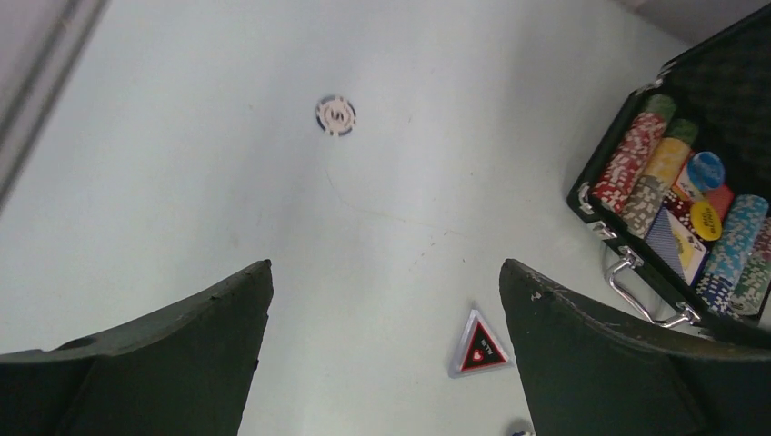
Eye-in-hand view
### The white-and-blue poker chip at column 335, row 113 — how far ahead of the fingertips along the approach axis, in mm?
253 mm

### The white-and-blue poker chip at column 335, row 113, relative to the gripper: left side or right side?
left

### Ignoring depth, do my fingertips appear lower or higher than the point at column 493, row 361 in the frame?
higher

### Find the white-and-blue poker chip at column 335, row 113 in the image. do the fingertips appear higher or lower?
lower

